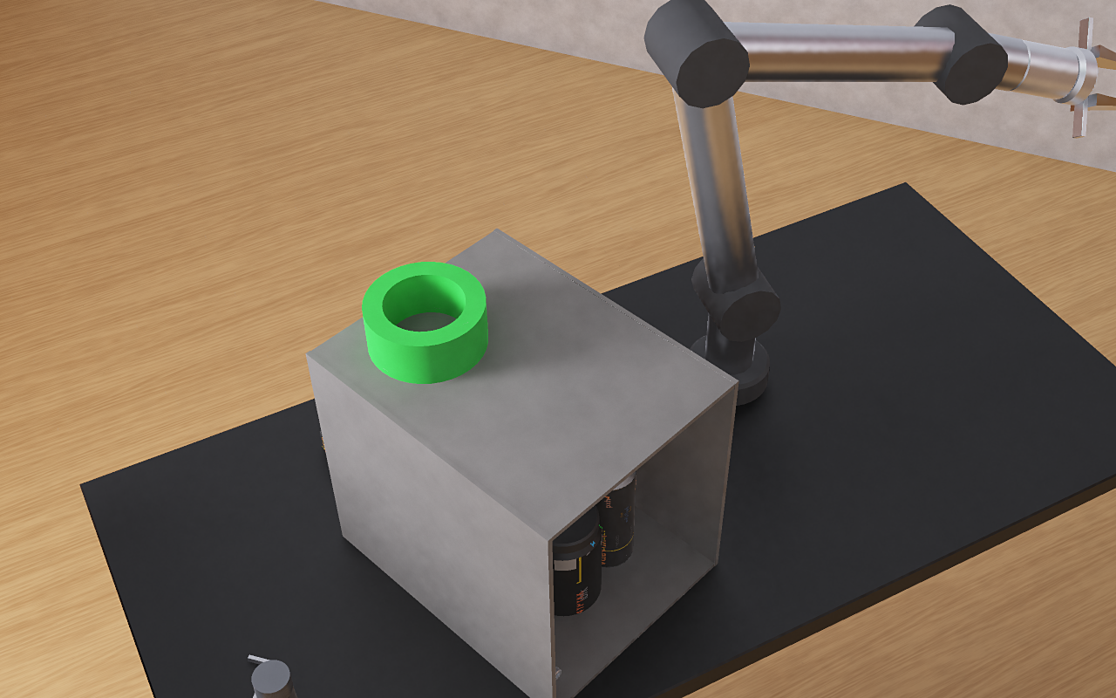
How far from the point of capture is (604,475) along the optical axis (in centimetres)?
115.7

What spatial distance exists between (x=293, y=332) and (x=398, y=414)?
1844 millimetres

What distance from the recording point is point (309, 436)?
5.120 ft

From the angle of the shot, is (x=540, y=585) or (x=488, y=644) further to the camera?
(x=488, y=644)

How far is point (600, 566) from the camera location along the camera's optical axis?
135.8cm

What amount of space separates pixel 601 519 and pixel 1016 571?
56.46 inches

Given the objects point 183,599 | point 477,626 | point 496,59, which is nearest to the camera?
point 477,626

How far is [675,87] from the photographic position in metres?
1.252

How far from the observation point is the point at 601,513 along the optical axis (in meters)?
1.354

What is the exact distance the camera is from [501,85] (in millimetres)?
3663

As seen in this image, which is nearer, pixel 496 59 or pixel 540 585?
pixel 540 585

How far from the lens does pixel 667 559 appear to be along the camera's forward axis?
1.426m

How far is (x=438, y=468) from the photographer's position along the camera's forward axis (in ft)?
3.892

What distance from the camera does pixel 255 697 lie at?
131.6cm

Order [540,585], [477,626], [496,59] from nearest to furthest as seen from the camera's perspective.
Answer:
[540,585]
[477,626]
[496,59]

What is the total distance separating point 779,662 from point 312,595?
121.5cm

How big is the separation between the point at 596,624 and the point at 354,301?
1.808m

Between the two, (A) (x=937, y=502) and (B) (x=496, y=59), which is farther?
(B) (x=496, y=59)

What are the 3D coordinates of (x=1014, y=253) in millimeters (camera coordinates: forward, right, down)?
(3153, 1053, -220)

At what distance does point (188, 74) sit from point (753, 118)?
1.528 meters

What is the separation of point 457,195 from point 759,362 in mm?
1853

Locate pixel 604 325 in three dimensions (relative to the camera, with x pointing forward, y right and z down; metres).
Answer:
(1.286, 0.044, -0.022)

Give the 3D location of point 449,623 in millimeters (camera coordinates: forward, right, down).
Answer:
(1369, -109, 275)
